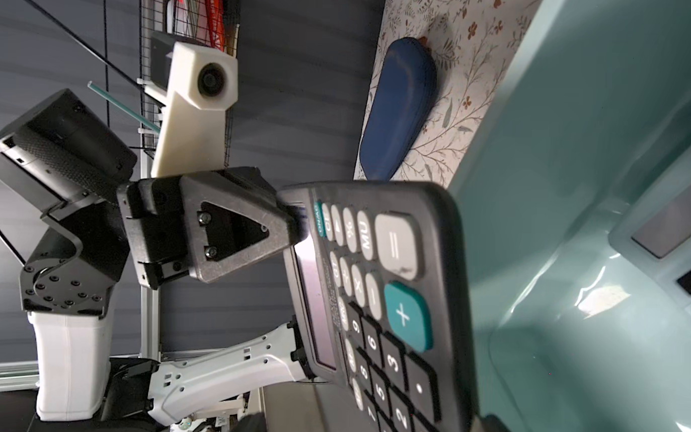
**Question:** Point 663,208 to point 570,63, how far (meters)?
**Answer:** around 0.102 metres

**Question:** For my depth test, please say which of point 425,3 and point 570,63 is the farther object.
**Answer:** point 425,3

**Question:** Point 514,28 vs point 663,208, which is nearer the lens?
**Answer:** point 663,208

**Question:** Is it point 192,188 or point 90,356 that's closer to the camera?
**Answer:** point 192,188

**Question:** Using depth, how far is point 395,75 from point 514,28 (meters)?
**Answer:** around 0.162 metres

**Question:** the depth at point 395,75 (meters)?
**Answer:** around 0.468 metres

